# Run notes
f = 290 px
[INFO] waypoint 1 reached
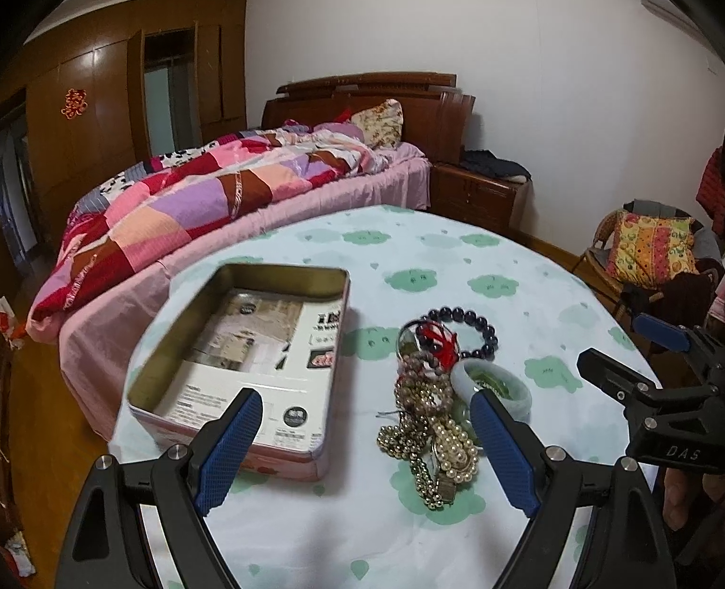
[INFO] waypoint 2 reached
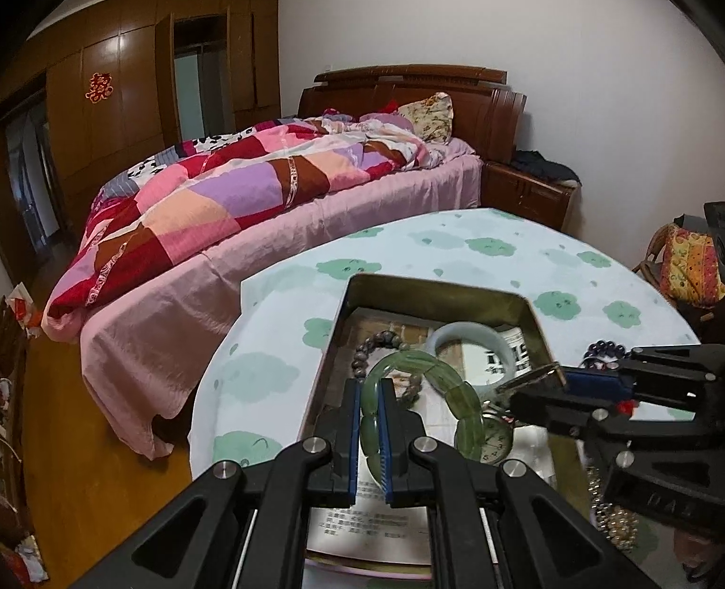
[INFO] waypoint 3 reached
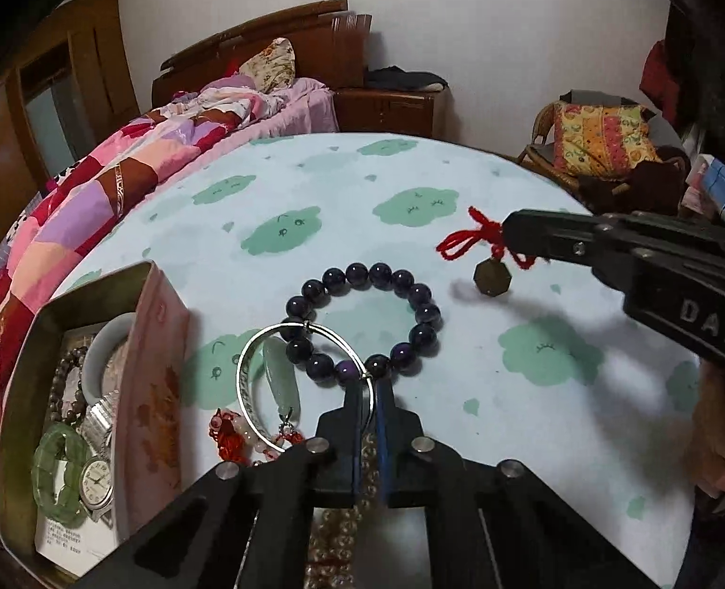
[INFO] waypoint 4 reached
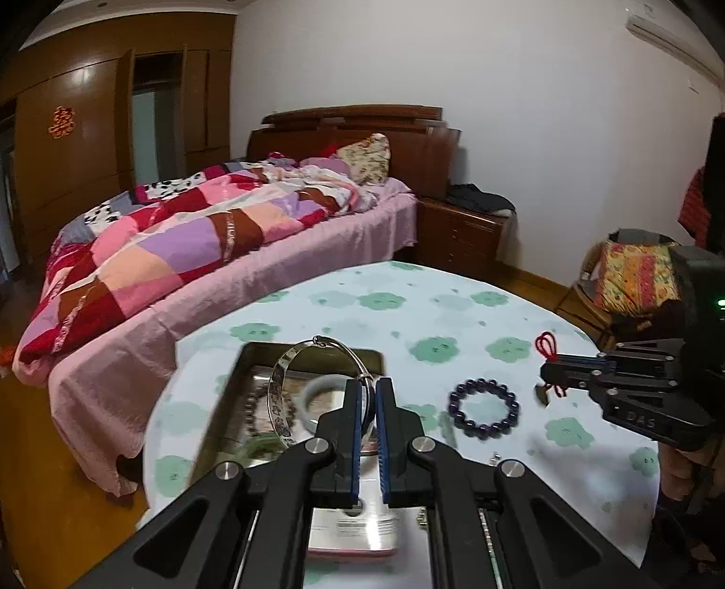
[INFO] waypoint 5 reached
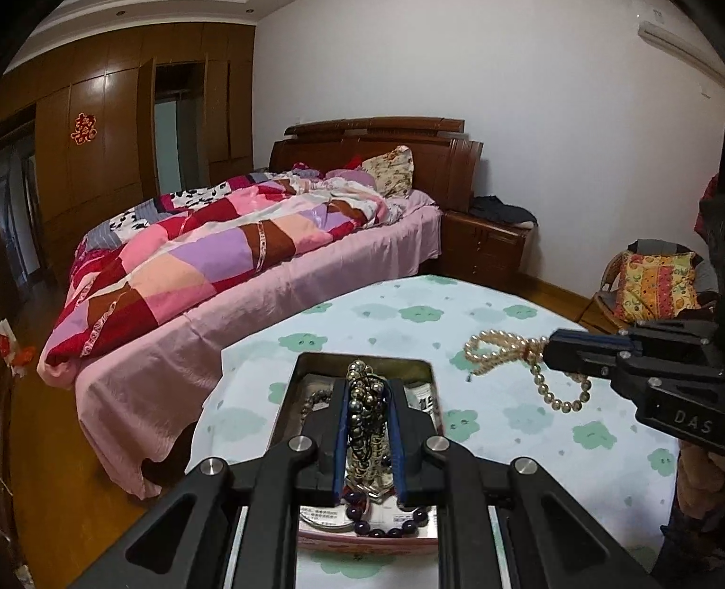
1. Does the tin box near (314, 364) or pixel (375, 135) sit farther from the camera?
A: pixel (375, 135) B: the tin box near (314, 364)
A: pixel (375, 135)
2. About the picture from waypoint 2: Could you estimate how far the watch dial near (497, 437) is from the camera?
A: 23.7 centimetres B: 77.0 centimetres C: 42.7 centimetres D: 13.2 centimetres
D: 13.2 centimetres
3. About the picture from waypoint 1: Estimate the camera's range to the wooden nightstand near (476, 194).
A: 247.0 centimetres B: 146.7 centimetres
B: 146.7 centimetres
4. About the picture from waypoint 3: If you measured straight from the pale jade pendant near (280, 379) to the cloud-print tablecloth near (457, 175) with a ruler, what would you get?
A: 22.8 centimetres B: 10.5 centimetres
A: 22.8 centimetres
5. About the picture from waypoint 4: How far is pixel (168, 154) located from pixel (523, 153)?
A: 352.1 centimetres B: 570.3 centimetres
A: 352.1 centimetres
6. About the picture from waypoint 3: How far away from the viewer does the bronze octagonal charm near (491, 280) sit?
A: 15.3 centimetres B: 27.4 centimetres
A: 15.3 centimetres
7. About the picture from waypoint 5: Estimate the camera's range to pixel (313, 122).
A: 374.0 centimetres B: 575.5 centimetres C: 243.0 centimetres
C: 243.0 centimetres
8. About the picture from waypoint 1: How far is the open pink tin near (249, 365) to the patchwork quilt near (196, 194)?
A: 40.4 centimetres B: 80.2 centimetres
B: 80.2 centimetres
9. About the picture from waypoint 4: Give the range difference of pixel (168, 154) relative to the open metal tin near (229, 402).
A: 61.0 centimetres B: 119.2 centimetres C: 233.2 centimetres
C: 233.2 centimetres
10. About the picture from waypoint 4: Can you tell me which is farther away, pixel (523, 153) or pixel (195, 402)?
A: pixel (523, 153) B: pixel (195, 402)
A: pixel (523, 153)
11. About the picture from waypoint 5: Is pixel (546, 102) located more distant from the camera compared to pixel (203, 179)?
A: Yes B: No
B: No
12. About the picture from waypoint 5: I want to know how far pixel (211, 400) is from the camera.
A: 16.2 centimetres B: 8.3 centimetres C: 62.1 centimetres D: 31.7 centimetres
D: 31.7 centimetres
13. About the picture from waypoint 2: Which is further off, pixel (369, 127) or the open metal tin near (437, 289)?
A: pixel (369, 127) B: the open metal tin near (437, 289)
A: pixel (369, 127)
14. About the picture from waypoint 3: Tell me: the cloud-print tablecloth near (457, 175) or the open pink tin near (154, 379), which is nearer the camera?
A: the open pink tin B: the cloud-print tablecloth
A: the open pink tin
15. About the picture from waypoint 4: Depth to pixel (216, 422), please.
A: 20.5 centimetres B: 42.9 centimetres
A: 20.5 centimetres
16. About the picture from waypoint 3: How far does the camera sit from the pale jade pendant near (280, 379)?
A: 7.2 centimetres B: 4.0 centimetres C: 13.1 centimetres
C: 13.1 centimetres
